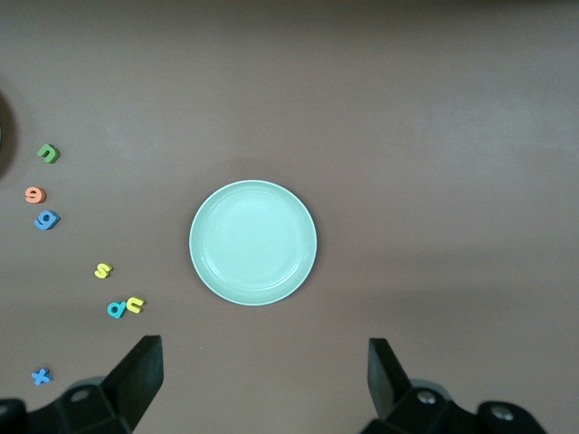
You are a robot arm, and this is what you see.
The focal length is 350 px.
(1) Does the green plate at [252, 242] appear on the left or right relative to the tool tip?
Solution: left
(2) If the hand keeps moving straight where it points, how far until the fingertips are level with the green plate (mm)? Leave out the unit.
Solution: 403
